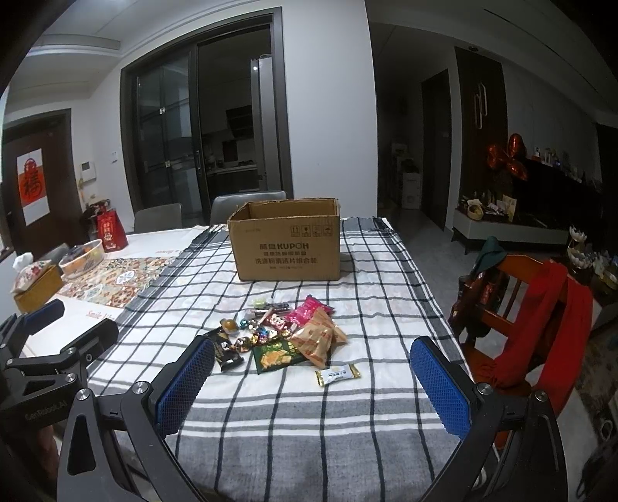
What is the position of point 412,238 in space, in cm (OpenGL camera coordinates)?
(112.0, 31.5, -250.8)

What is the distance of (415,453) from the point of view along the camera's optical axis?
18.8 cm

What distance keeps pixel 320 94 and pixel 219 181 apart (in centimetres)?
270.0

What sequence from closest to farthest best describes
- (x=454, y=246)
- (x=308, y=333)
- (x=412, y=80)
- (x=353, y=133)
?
1. (x=308, y=333)
2. (x=353, y=133)
3. (x=454, y=246)
4. (x=412, y=80)

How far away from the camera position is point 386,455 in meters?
0.194

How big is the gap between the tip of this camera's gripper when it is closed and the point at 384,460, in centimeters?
20.4

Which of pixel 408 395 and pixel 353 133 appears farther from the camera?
pixel 353 133

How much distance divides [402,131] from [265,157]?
2725mm

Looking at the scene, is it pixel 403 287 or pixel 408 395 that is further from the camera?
pixel 403 287

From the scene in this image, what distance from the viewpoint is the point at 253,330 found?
1.261 feet

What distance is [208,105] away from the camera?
9.805 feet

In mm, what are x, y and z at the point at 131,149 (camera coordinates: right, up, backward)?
(-1653, 1069, -1510)

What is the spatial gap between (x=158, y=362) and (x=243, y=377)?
16.6cm

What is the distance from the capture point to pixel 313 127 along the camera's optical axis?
4.540 feet

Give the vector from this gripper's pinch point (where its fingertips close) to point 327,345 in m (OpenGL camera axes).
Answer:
(0.020, -0.076, -0.198)

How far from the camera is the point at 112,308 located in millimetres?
450

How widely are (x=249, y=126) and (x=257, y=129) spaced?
6.656 feet

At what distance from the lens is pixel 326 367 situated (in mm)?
320

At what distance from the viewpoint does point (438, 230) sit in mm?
2710

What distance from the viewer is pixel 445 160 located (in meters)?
2.430

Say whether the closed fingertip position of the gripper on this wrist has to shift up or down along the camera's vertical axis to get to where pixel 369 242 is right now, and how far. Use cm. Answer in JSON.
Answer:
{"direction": "up", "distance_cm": 10.6}

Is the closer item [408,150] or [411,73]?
[411,73]

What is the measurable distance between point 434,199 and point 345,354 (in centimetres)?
323.9

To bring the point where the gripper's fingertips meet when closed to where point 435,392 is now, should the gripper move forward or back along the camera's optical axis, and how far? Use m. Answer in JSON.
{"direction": "back", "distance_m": 0.049}

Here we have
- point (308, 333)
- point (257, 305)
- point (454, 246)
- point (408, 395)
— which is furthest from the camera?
point (454, 246)

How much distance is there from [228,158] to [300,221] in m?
3.918

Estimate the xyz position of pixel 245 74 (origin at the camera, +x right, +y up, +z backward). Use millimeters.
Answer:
(-1027, 2938, -2673)
